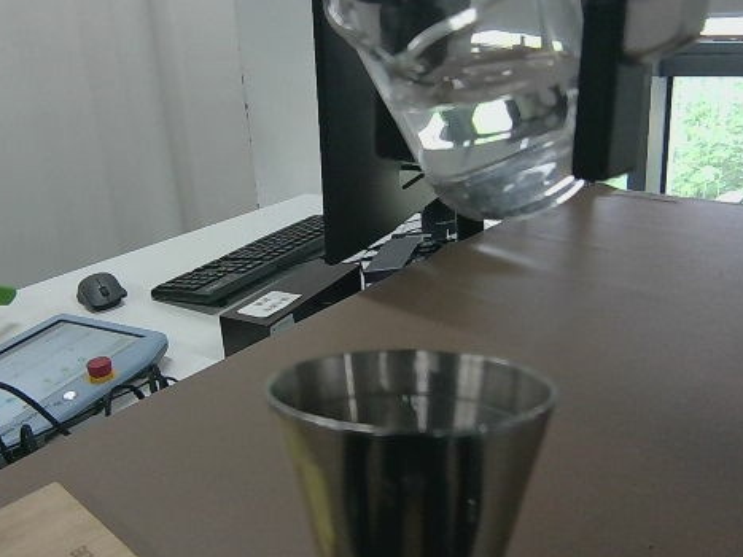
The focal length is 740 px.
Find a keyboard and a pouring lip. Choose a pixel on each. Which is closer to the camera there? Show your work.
Keyboard: pixel (210, 285), depth ≈ 117.5 cm
Pouring lip: pixel (536, 412), depth ≈ 12.4 cm
Depths: 12.4 < 117.5
Answer: pouring lip
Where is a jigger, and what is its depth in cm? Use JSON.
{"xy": [412, 444], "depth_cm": 11.3}
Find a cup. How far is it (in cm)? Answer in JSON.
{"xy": [455, 8], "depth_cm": 16.6}
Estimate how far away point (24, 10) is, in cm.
244.4
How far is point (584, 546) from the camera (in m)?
0.47
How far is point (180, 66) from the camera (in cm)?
240.6
